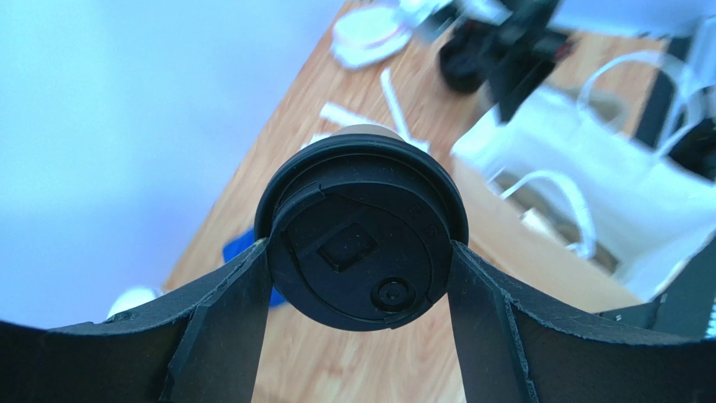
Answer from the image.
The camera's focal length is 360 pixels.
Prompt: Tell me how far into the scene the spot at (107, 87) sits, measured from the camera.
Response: The camera is 539 millimeters from the spot at (107, 87).

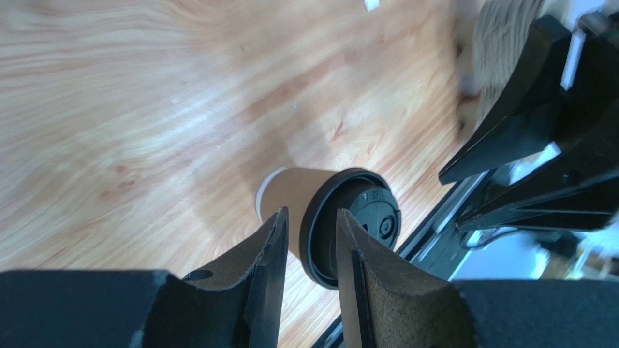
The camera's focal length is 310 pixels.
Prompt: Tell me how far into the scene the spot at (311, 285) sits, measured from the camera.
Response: The camera is 341 millimeters from the spot at (311, 285).

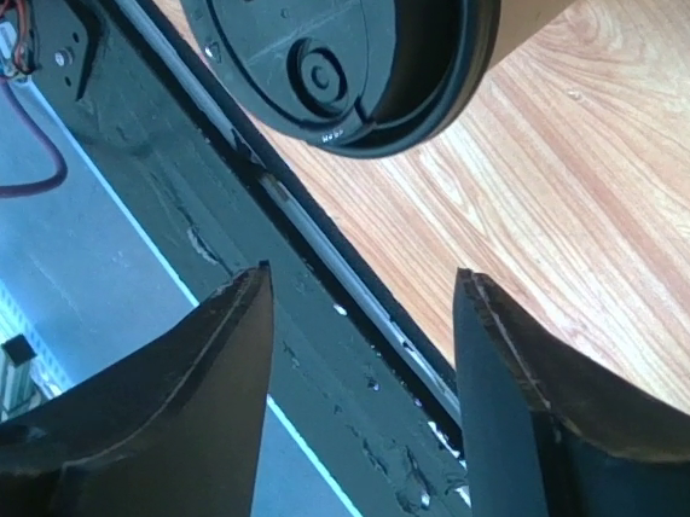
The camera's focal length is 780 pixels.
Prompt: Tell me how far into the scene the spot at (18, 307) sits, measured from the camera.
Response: The camera is 798 millimeters from the spot at (18, 307).

